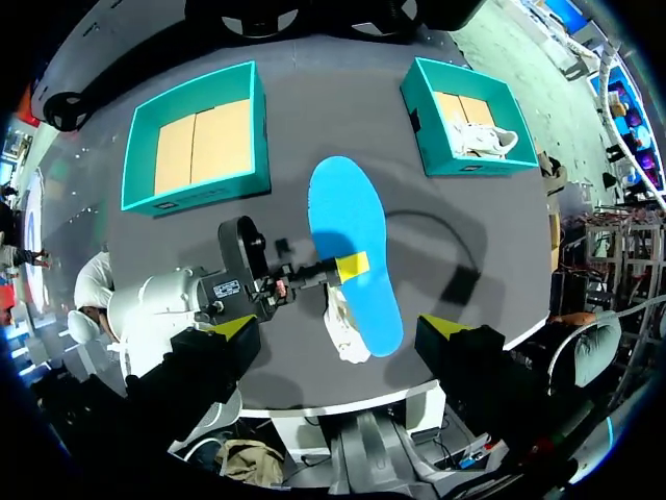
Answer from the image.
I'd like to know the distance between the point at (207,390) and the insole near (349,214). Give it in centimeters.
Answer: The Euclidean distance from the point at (207,390) to the insole near (349,214) measures 22 cm.
Would you say the insole near (349,214) or the point at (201,172) is farther from the camera?
Answer: Between the insole near (349,214) and the point at (201,172), the one lying at greater depth is the point at (201,172).
Is the camera closer to the point at (488,233) than to the point at (493,132)? Yes or no?
Answer: no
